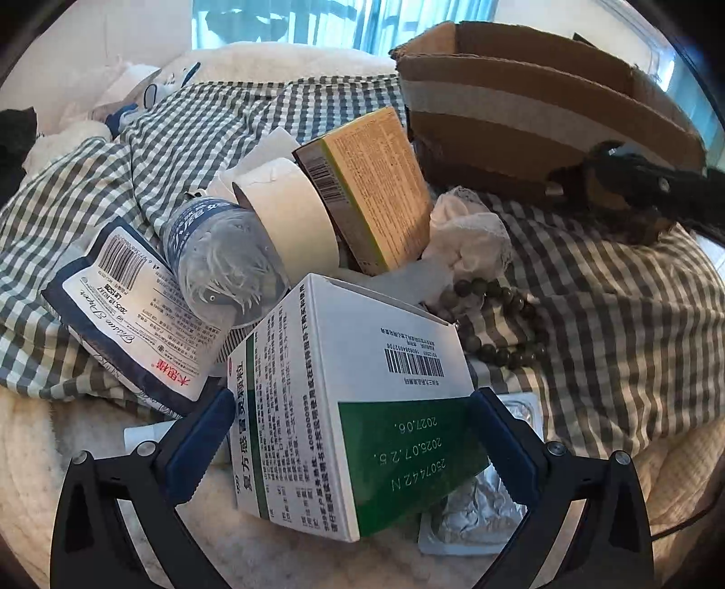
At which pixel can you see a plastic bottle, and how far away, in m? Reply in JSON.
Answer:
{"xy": [217, 253], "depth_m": 0.113}

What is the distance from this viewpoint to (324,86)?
330mm

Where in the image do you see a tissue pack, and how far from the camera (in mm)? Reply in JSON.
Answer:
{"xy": [132, 317], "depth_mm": 116}

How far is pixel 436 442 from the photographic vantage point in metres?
0.086

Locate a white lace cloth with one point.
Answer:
(471, 236)

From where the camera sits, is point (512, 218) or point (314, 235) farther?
point (512, 218)

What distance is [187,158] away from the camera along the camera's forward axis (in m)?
0.236

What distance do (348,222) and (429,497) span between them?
0.139 m

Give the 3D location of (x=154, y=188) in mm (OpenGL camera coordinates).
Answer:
(-206, 128, -216)

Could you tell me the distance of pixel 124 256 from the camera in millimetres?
119

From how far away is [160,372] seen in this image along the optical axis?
0.115 meters

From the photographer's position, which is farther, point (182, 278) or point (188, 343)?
point (188, 343)

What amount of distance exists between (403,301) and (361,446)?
102 millimetres

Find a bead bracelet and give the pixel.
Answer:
[493,317]

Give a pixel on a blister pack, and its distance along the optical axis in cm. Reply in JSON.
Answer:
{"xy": [476, 512], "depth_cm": 10.2}

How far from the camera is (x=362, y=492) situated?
6.1 centimetres

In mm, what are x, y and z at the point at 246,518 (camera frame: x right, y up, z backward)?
(-45, -89, -89)

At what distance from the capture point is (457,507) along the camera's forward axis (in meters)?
0.103

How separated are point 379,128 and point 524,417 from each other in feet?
0.619

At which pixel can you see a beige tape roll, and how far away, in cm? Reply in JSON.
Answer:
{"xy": [290, 217], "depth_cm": 11.4}

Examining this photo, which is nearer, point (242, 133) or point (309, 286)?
point (309, 286)

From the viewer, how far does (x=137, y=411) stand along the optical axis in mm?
119

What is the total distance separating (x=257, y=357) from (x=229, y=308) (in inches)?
1.50
